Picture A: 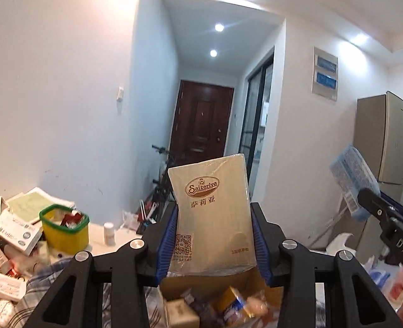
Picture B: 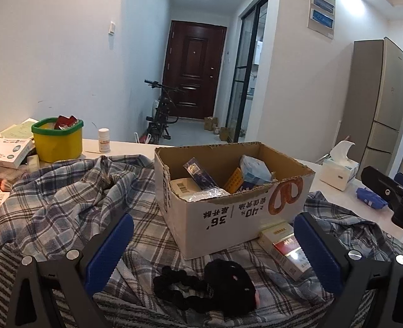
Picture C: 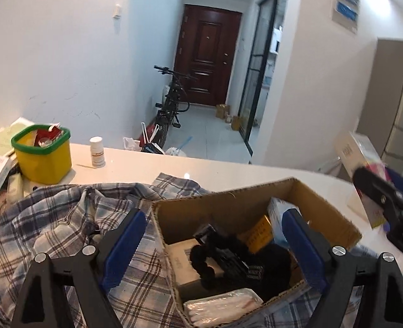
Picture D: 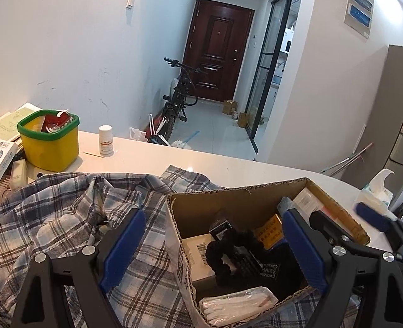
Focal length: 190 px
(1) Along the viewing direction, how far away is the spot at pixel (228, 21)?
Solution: Around 122 in.
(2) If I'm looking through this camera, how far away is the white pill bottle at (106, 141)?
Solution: 15 in or so.
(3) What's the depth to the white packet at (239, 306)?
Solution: It's roughly 4 in from the lens.
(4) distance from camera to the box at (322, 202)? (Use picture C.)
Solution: Estimated at 9 in.
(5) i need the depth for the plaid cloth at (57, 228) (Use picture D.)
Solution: It's roughly 7 in from the lens.
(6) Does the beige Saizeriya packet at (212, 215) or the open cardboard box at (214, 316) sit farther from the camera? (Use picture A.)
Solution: I think the open cardboard box.
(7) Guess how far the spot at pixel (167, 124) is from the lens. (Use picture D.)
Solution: About 74 in from the camera.
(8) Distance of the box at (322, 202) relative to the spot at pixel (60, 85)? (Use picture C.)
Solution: It's about 38 in.
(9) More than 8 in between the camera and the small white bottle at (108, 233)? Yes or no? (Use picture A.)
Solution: Yes.
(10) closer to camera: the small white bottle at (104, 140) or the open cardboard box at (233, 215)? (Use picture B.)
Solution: The open cardboard box is nearer.
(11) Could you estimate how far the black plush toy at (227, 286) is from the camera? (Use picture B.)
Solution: Maybe 6 in.
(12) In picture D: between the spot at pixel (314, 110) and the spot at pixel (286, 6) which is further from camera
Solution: Probably the spot at pixel (286, 6).
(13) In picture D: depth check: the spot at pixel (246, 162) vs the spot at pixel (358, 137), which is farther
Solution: I'd go with the spot at pixel (358, 137).
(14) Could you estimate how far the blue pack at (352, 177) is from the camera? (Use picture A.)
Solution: Estimated at 6 in.
